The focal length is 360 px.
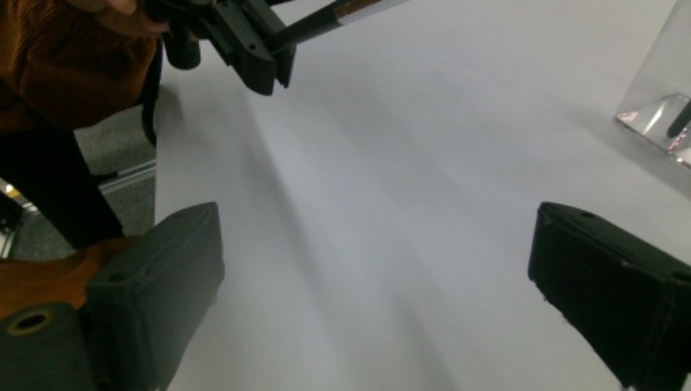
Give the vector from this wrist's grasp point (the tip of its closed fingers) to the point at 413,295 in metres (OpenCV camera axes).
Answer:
(0.027, 0.046, 0.071)

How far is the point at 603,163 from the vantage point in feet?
0.722

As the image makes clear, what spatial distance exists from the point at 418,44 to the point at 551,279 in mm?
305

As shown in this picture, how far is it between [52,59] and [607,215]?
15.01 inches

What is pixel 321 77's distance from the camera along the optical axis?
32.9cm

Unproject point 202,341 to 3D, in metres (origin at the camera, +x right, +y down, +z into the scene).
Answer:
(-0.073, 0.076, 0.182)

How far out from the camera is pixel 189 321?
0.075m

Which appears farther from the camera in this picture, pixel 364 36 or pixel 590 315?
pixel 364 36

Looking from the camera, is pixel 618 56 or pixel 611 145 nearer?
pixel 611 145

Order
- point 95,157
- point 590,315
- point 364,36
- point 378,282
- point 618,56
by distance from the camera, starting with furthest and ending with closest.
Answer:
point 95,157 → point 364,36 → point 618,56 → point 378,282 → point 590,315

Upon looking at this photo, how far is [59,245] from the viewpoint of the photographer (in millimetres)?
1197

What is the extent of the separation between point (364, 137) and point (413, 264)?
11.1 centimetres

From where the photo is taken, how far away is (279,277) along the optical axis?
7.89 inches

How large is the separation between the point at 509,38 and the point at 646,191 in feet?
0.626

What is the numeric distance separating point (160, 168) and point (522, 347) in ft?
0.884

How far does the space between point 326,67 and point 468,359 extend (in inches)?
10.86

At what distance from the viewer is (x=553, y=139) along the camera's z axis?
239 millimetres

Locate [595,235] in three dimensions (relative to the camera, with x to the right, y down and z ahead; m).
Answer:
(0.053, 0.009, 0.074)

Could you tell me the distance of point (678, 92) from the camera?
0.200 metres

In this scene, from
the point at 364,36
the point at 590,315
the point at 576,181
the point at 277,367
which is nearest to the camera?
the point at 590,315

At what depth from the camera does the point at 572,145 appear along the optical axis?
233 mm

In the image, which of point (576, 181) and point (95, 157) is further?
point (95, 157)

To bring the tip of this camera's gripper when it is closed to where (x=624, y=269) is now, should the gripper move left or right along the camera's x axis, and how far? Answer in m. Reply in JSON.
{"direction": "right", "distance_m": 0.044}

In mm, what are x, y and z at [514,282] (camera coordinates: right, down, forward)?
(87, 45, 180)

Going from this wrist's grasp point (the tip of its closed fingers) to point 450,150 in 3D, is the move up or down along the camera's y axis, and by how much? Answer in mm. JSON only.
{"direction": "up", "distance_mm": 37}

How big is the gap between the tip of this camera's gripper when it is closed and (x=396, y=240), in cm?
9.8

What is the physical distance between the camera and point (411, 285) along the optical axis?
187 mm
